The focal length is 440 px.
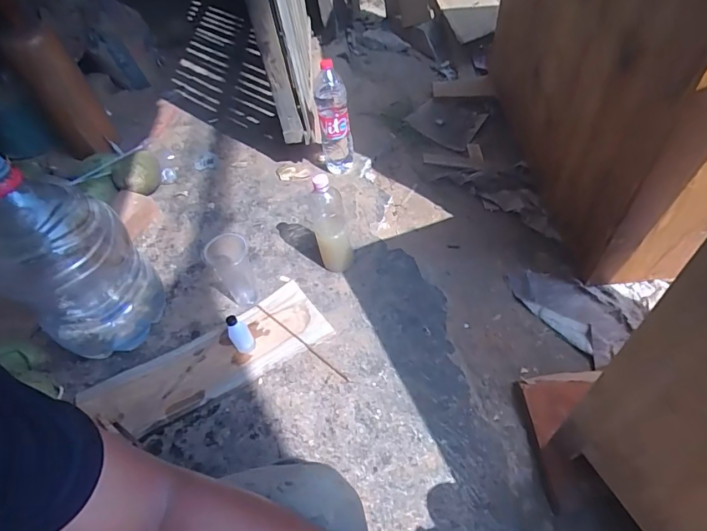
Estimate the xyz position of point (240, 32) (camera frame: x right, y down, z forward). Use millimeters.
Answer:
(-474, -978, 1859)

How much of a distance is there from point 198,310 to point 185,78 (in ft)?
3.976

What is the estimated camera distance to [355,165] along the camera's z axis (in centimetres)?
129.9

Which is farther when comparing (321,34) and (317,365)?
(321,34)

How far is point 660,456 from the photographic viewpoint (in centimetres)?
57.8

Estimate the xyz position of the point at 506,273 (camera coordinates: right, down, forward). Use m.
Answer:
(0.384, 0.020, 1.108)

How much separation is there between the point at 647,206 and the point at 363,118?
90.5cm

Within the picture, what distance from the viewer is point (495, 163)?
4.381 feet

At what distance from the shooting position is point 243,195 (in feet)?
4.232

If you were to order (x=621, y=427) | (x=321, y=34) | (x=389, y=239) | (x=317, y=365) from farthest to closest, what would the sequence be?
(x=321, y=34) > (x=389, y=239) > (x=317, y=365) > (x=621, y=427)

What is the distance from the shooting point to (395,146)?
136.0 centimetres

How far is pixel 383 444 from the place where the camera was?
31.47 inches

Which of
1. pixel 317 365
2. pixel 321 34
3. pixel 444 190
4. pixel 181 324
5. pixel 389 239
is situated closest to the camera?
pixel 317 365

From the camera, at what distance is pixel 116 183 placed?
4.139 ft

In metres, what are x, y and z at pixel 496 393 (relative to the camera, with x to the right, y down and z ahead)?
(0.293, 0.261, 0.905)

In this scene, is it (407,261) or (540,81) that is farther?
(540,81)

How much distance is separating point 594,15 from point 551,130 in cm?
30.4

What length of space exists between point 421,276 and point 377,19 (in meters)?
1.491

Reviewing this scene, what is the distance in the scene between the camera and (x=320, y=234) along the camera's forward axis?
3.198ft

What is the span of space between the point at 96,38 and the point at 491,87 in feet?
4.997

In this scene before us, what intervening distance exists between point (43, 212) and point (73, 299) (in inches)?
6.24

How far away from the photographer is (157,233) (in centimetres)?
122.1
